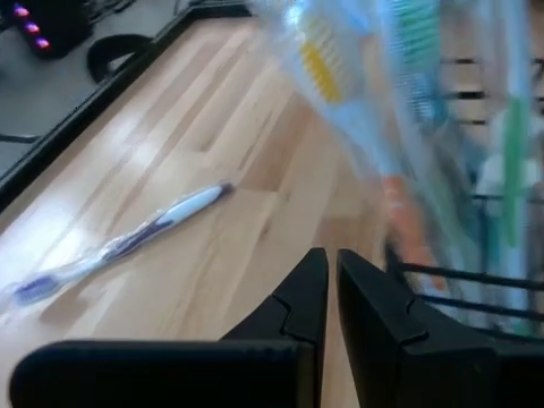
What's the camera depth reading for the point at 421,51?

0.106 metres

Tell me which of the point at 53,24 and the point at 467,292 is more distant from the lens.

The point at 53,24

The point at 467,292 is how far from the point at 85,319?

0.257 metres

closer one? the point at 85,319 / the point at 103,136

The point at 85,319

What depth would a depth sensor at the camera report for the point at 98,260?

0.304 metres

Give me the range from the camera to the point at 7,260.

0.336 metres

